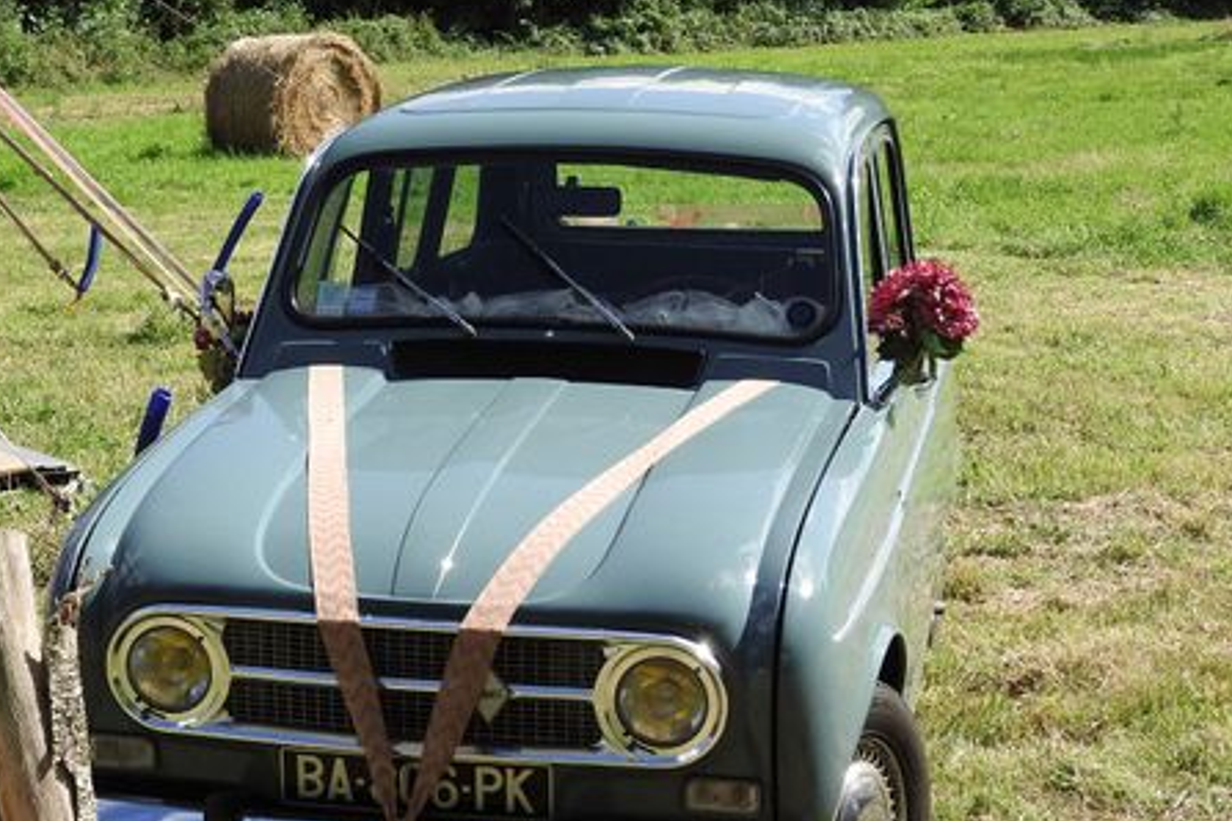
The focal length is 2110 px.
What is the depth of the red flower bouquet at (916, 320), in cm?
482.0
